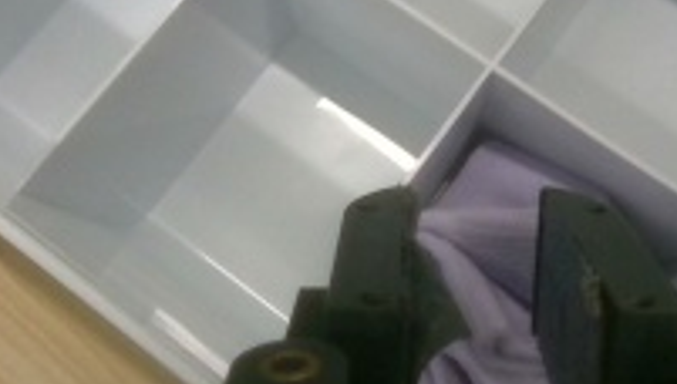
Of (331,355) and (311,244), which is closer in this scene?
(331,355)

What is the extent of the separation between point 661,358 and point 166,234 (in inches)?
6.10

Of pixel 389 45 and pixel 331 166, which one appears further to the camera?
pixel 331 166

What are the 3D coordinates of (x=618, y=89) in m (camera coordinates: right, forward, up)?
(0.078, 0.199, 0.029)

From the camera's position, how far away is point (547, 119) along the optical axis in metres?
0.147

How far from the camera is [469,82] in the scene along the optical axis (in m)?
0.159

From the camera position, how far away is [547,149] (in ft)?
0.515

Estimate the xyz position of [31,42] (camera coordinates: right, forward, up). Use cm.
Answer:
(-8.9, 22.3, 4.4)

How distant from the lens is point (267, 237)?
20.2 cm

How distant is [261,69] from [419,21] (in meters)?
0.070

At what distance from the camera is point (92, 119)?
0.164 meters

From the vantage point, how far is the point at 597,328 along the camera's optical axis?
7.6cm

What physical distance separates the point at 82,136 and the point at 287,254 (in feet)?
0.203

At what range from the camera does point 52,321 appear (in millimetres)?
205

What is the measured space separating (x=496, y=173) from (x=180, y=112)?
8.2cm

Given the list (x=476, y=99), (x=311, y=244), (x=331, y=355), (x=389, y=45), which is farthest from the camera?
(x=311, y=244)

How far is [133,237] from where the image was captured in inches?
8.09

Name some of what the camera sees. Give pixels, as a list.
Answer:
- crumpled lilac cloth (500, 335)
